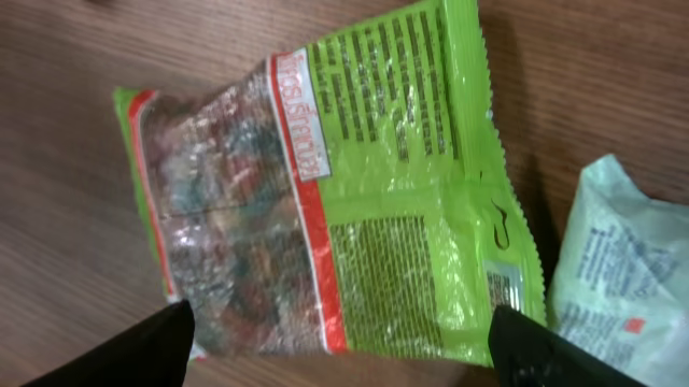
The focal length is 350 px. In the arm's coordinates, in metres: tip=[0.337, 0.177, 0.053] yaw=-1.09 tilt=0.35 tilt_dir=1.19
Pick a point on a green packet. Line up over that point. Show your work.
Green packet: pixel (331, 211)
Going straight down, the gripper lands at: (362, 274)
Gap right in the image ≈ -0.012 m
Gap up in the image ≈ 0.023 m
Image right, in the arm's axes = (cos(yaw), sin(yaw)) = (cos(-1.09), sin(-1.09)) = (0.462, -0.887)
Image up, in the arm's axes = (-sin(yaw), cos(yaw)) = (0.887, 0.462)
Move = gap right × image right + gap up × image up = -0.012 × (0.462, -0.887) + 0.023 × (0.887, 0.462) = (0.015, 0.021) m
New position = tip + move = (0.337, 0.177) + (0.015, 0.021) = (0.352, 0.198) m
Length of the move = √(0.015² + 0.021²) = 0.026 m
Lined up to begin with (within 0.02 m)? 0.026 ≥ 0.02, so no
